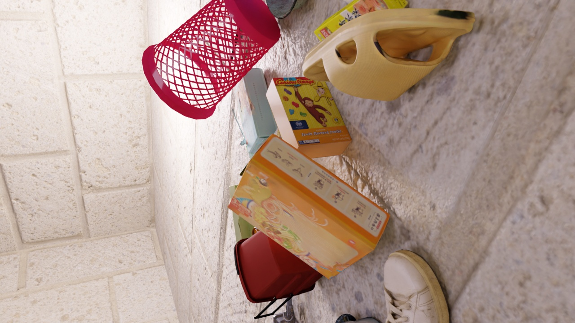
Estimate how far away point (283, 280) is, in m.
0.681
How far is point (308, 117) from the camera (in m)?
0.614
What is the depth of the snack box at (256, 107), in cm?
87.8
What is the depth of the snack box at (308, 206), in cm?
59.5
